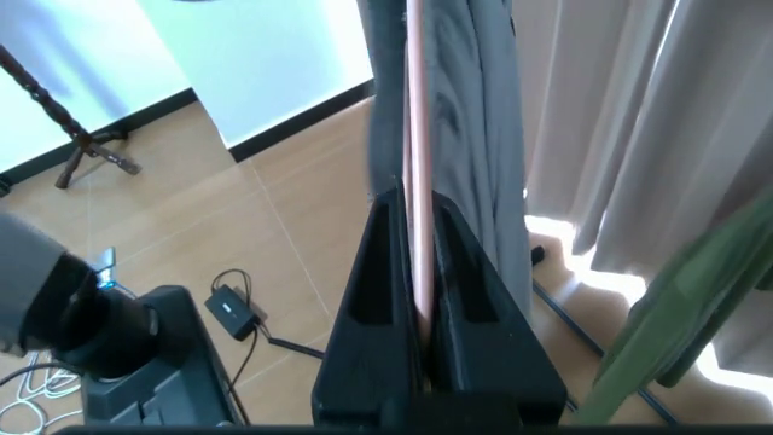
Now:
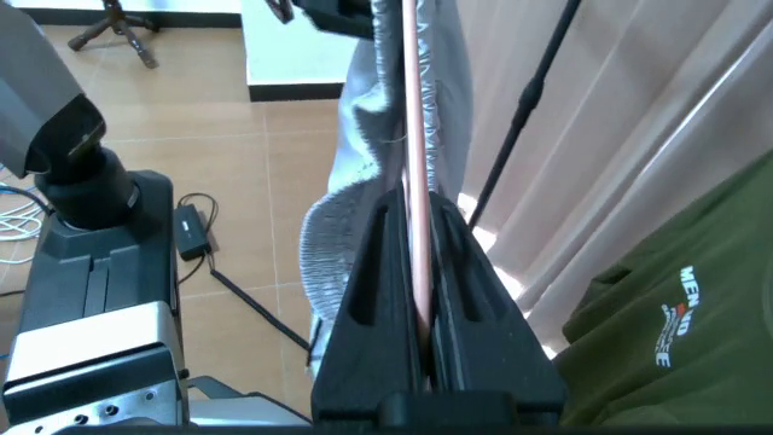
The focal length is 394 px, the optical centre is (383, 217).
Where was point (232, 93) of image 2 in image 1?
[217, 163]
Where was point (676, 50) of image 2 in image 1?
out of view
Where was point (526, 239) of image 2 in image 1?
[556, 180]
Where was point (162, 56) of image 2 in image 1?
[141, 158]
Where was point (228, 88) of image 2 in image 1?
[212, 160]
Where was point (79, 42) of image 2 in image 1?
[63, 181]
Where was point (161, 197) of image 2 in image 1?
[181, 311]
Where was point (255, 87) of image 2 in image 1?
[235, 148]
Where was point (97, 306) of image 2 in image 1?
out of view
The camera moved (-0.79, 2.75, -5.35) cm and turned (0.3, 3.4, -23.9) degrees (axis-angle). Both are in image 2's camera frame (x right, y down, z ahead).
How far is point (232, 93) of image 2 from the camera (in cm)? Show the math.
Same point in image 1: (217, 163)
Lens distortion: small
Without the rotation = (217, 163) rotated by (-0.3, -3.4, 23.9) degrees = (227, 95)
Parallax in x = 227 - 232 = -5 px, too small to triangulate
Depth ≈ 198.9 cm
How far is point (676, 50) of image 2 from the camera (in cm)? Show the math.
Same point in image 1: out of view, so can't triangulate
Depth ≈ 66.9 cm
